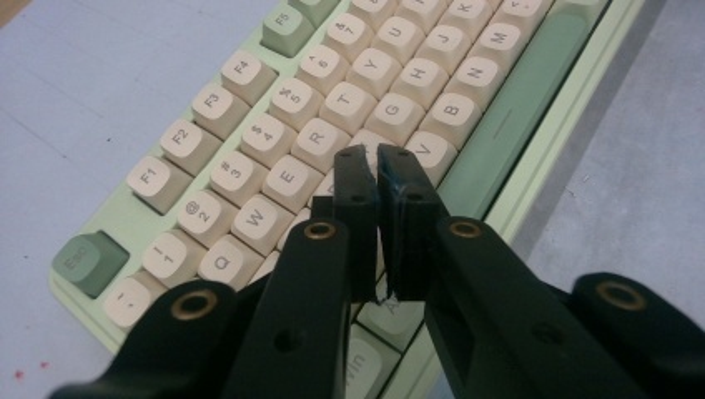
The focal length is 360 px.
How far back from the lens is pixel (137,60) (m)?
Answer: 0.225
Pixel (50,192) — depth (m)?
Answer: 0.197
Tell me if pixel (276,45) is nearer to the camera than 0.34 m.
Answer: Yep.
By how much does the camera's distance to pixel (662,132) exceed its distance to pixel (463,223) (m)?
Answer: 0.062
